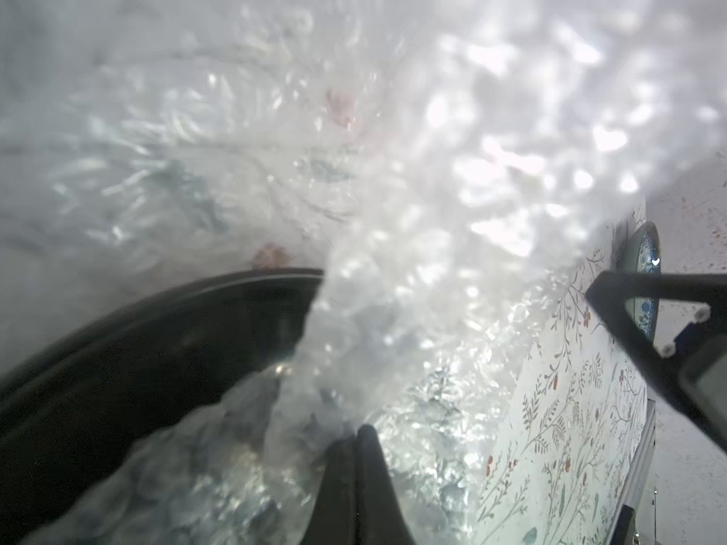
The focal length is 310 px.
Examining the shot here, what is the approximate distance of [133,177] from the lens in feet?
0.206

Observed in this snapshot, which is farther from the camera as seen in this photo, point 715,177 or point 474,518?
point 715,177

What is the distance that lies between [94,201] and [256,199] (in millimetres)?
31

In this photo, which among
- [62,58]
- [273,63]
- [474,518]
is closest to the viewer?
[62,58]

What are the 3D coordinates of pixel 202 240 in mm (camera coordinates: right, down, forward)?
(-37, -7, 71)

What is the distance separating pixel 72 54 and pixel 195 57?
0.021 metres

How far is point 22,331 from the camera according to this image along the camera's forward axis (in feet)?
0.181

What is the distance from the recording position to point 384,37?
0.098m

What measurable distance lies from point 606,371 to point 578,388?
0.256 feet

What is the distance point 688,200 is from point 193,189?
0.629 metres

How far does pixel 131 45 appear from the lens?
6.1 cm

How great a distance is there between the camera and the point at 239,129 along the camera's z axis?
0.243 feet

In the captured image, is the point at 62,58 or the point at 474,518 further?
the point at 474,518

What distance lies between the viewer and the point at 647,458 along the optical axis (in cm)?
42.6

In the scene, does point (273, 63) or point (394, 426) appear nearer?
point (273, 63)

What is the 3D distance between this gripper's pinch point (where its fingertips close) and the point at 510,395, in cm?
13.3

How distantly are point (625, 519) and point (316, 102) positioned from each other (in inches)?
21.61

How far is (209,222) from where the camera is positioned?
2.81 inches

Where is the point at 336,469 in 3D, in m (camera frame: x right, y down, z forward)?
(-0.007, 0.046, 0.076)

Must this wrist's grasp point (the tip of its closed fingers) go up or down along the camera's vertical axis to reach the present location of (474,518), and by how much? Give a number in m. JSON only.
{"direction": "down", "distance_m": 0.079}

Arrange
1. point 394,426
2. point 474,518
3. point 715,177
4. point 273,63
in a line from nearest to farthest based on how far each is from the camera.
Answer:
point 273,63
point 394,426
point 474,518
point 715,177

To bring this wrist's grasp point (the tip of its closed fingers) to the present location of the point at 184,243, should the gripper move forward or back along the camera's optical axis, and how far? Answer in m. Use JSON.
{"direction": "back", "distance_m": 0.027}

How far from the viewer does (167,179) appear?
6.6cm

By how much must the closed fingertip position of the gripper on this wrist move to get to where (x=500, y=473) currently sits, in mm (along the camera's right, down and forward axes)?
(85, 70, 97)

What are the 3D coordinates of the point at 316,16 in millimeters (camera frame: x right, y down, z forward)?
(-13, -66, 83)

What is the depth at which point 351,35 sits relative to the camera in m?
0.090
